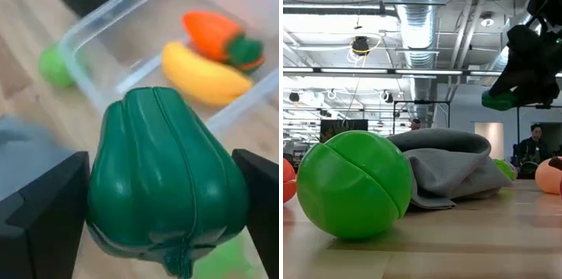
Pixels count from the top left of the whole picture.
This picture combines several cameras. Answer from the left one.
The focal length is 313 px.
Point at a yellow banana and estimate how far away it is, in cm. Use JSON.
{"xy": [203, 76], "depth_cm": 26.5}
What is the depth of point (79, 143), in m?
0.308
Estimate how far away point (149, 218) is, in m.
0.079
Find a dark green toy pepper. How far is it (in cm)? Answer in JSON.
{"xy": [165, 185], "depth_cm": 8.0}
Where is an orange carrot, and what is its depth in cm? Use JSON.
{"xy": [219, 35], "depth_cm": 28.0}
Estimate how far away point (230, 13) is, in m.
0.342
